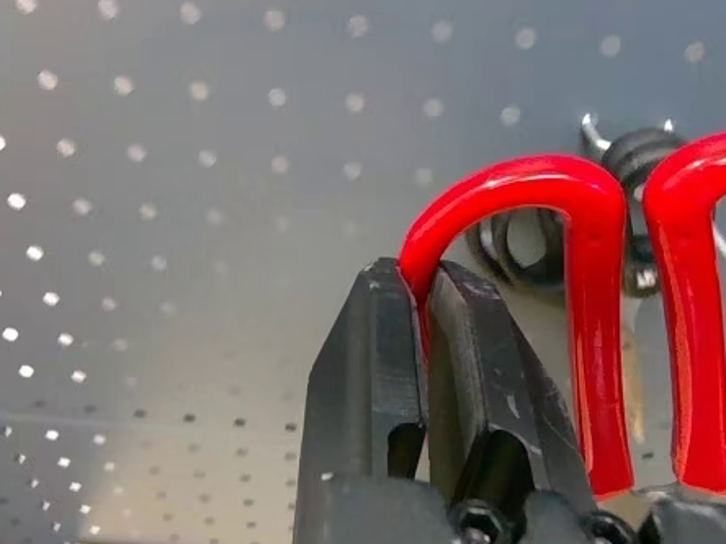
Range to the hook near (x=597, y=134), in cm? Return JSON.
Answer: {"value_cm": 19.9}
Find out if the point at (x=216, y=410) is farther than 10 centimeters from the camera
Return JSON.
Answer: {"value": true}
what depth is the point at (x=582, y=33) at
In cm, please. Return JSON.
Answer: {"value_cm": 18.1}
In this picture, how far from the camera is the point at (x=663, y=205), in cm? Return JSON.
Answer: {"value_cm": 9.8}
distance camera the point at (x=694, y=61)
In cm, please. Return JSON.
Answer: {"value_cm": 18.4}
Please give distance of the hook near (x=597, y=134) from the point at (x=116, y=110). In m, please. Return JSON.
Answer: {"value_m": 0.153}
